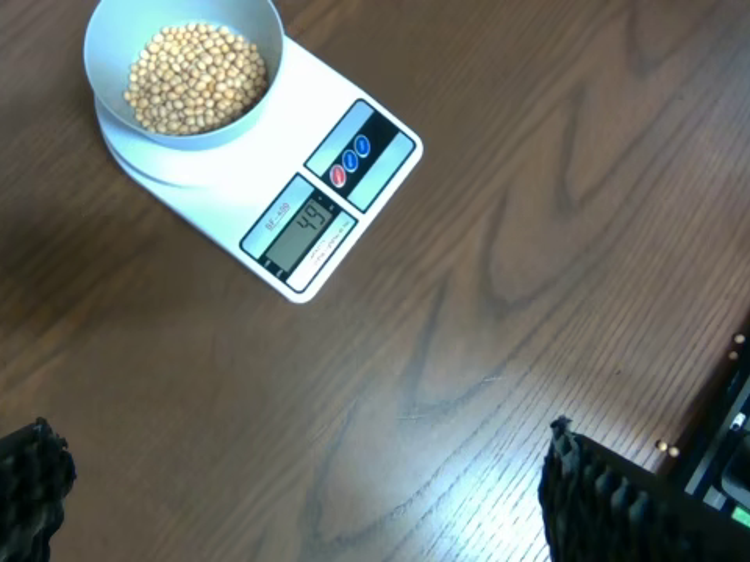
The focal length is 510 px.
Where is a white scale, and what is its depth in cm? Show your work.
Pixel: (283, 192)
Opposite edges: (189, 220), (315, 57)
Apparent span = sqrt((315 - 189)**2 + (220 - 57)**2) = 206 px
Physical span ~ 15.2 cm
Depth = focal length * physical span / apparent span = 510 * 15.2 / 206 = 37.6 cm
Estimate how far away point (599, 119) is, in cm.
39.9
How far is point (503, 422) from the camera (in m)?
0.355
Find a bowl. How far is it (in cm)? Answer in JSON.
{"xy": [107, 49], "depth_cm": 31.6}
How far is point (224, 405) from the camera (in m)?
0.350
